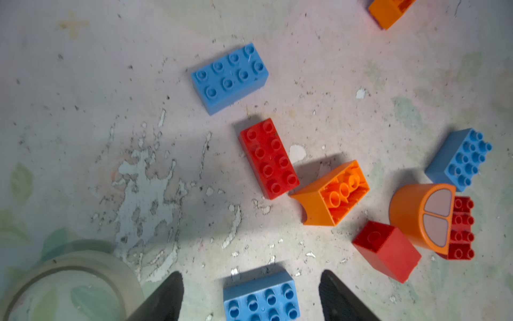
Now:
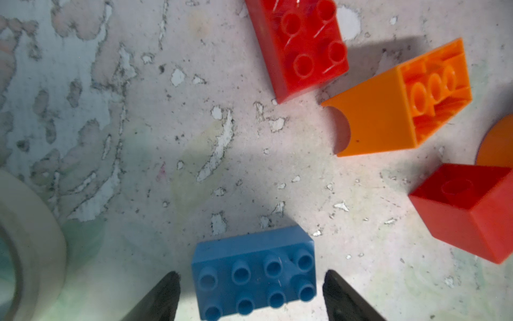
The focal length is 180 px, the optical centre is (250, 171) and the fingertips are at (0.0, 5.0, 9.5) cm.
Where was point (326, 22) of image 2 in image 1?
[284, 167]
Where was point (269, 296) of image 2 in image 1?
[271, 318]
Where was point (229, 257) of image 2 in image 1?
[244, 296]
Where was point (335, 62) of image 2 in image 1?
[291, 184]
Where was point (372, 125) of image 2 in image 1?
[315, 212]
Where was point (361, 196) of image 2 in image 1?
[322, 246]
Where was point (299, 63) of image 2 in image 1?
[273, 187]
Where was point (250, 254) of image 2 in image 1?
[257, 292]
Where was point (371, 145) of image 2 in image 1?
[316, 221]
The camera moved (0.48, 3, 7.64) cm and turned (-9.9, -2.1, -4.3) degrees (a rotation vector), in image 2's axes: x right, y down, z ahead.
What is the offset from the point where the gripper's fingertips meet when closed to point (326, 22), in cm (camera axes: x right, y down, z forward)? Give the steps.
Match in image 1: (284, 167)
Lens distortion: small
With the camera's turn undone = (284, 167) rotated by (9.9, 2.1, 4.3) degrees = (293, 138)
Parallax in y = 138 - 22 = 116 px
Pixels from centre = 138 - 171 = -33 px
Depth = (focal length * move down - pixels from centre * move ahead) / parallax = (180 * 3 - (-33) * 7.64) / 116 = (540 - (-252.12)) / 116 = 792.12 / 116 = 6.8 cm
Right of the camera: about 2.9 cm
Down from the camera: about -5.3 cm
From the fingertips = (right, down, depth) - fingertips = (2.9, -5.3, 6.8) - (0.0, 5.0, 9.5) = (2.9, -10.3, -2.7) cm
Between the fingers? no
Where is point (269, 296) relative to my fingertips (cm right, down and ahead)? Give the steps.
Match in image 1: (271, 318)
Lens distortion: small, but non-square pixels can throw off triangulation
Depth: about 8.5 cm
Right of the camera: about 0.9 cm
Down from the camera: about 5.5 cm
From the fingertips = (right, down, depth) - fingertips = (0.9, 5.5, 8.5) - (0.0, 5.0, 9.5) = (0.9, 0.5, -1.0) cm
Between the fingers? yes
